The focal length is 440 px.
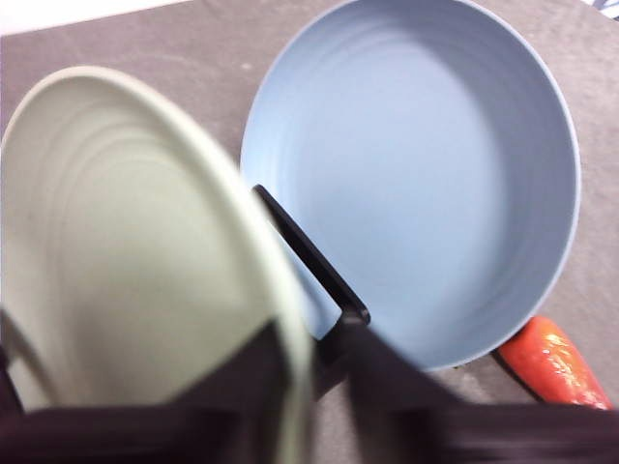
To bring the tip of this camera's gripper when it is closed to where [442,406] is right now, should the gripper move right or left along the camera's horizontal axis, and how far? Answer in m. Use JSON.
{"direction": "right", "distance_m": 0.017}

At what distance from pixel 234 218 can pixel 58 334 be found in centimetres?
12.1

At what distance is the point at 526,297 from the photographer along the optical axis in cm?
20.0

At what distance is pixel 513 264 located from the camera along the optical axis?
0.694ft

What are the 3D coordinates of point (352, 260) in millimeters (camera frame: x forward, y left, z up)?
(272, -22, -17)

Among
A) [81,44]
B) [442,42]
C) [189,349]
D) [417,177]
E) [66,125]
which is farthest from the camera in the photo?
[81,44]

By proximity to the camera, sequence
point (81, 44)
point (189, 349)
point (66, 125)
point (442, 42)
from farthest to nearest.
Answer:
point (81, 44) → point (442, 42) → point (66, 125) → point (189, 349)

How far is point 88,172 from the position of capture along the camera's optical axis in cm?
17.8

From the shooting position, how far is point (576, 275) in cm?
36.2

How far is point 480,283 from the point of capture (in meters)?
0.226

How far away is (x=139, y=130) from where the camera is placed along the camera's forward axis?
6.39 inches

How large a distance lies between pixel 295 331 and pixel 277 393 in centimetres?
1.8

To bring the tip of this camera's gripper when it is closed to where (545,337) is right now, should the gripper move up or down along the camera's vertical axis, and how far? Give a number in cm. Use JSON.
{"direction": "down", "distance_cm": 4.0}

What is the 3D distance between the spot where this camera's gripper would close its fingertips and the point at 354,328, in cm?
2.1

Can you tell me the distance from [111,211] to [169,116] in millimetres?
46

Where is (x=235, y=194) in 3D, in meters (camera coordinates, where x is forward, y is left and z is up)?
(0.150, 0.028, 0.013)

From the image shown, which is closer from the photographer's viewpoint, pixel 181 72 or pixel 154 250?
pixel 154 250

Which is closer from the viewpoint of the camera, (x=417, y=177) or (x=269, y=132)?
(x=417, y=177)

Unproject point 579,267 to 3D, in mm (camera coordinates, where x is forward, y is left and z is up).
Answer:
(368, -219, -29)

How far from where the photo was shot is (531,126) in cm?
19.8

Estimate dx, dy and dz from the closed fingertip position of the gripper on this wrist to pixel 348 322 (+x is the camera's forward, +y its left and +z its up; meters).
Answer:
(-0.015, -0.009, 0.003)

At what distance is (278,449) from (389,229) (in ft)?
0.556

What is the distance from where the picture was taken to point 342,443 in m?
0.263

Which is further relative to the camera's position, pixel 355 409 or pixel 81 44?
pixel 81 44

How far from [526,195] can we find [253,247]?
5.36 inches

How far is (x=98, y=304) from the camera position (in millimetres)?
183
